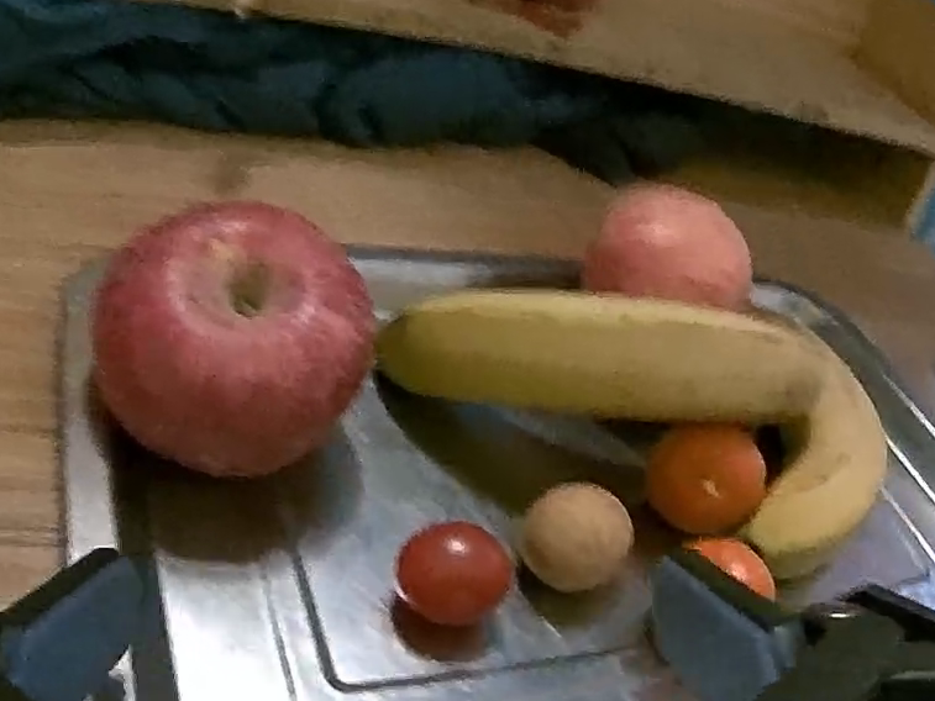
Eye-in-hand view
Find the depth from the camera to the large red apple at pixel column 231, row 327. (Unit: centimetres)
19.6 centimetres.
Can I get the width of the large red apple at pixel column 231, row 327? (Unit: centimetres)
6.3 centimetres.
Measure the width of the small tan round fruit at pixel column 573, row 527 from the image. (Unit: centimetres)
2.7 centimetres.
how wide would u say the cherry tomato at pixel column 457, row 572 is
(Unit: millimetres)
24 millimetres.
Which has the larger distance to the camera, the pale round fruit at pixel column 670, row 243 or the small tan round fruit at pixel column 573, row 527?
The pale round fruit.
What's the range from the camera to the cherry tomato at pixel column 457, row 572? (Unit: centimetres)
19.5 centimetres.
